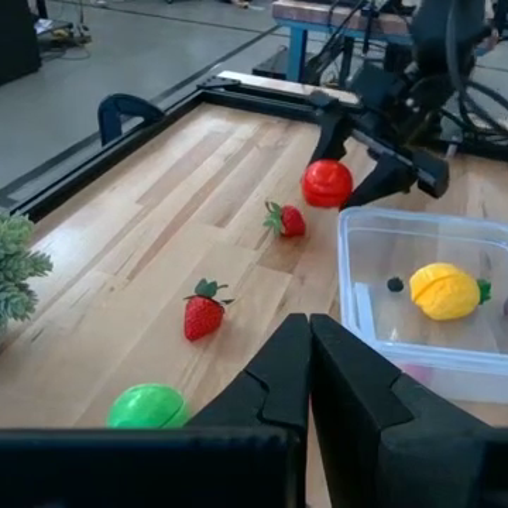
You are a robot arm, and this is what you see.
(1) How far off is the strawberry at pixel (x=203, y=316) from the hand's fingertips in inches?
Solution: 10.4 inches
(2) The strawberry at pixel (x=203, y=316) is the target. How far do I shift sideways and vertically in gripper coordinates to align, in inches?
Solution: 2.7 inches left / 4.4 inches down
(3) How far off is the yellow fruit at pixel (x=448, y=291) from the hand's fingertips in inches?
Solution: 12.0 inches
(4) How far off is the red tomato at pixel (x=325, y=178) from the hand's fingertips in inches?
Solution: 14.7 inches
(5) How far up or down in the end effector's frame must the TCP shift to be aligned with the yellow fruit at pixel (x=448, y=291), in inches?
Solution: 4.0 inches down
